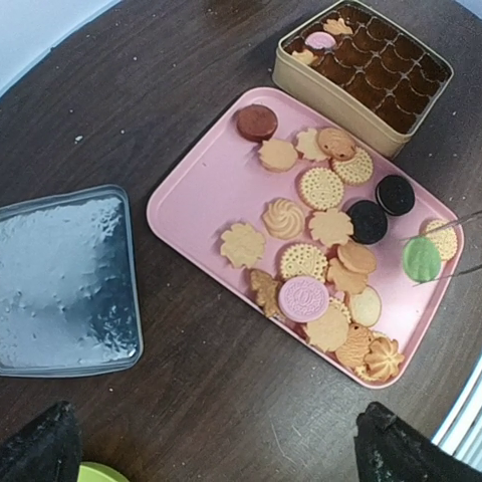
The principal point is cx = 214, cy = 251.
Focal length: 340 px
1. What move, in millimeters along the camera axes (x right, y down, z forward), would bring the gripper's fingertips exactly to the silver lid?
[-158, -21, 228]
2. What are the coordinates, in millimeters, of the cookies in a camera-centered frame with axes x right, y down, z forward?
[111, -66, 329]
